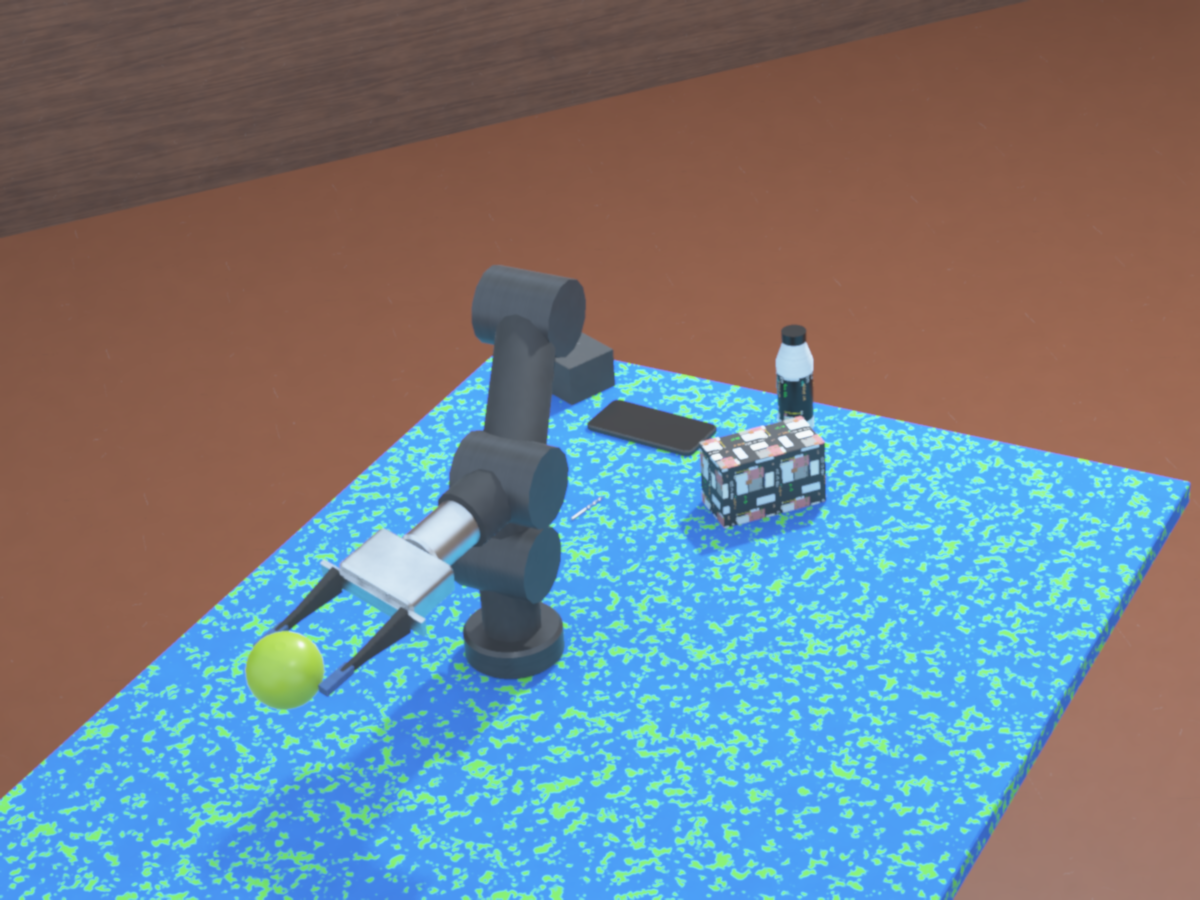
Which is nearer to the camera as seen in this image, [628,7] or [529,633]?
[529,633]

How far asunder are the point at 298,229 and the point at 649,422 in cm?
220.0

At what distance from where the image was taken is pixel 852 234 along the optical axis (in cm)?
485.1

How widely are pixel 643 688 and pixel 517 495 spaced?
0.320 m

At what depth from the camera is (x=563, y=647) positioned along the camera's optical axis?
8.498ft

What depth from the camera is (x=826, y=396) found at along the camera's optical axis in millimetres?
4322

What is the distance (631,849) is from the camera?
232.3 cm

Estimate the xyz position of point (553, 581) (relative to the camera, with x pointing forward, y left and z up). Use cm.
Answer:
(255.3, 4.9, -13.7)

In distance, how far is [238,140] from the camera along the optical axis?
5.189 meters

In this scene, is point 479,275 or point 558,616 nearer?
point 558,616

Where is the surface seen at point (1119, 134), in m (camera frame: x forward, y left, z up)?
(5.170, -1.097, 0.666)

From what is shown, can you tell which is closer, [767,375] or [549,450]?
[549,450]

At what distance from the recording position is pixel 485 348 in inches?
179.03

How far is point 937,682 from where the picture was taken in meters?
2.514

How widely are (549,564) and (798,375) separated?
0.510m

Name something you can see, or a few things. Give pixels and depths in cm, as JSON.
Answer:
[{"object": "phone", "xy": [651, 427], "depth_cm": 296.5}]

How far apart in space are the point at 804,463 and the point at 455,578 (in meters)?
0.466

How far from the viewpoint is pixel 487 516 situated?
2312 millimetres
